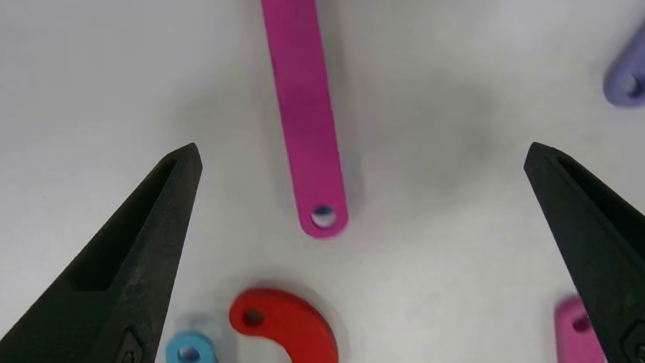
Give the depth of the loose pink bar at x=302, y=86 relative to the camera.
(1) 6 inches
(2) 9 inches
(1)

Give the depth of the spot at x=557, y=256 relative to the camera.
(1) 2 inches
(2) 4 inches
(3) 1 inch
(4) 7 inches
(4)

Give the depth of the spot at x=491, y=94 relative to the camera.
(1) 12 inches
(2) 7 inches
(2)

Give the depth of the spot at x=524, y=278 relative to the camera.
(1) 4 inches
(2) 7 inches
(2)

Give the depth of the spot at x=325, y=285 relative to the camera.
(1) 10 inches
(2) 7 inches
(2)

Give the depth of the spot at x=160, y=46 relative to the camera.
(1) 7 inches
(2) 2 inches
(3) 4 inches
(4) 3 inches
(1)

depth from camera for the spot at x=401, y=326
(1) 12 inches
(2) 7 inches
(2)

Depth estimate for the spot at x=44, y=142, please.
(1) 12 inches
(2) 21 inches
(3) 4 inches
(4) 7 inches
(4)

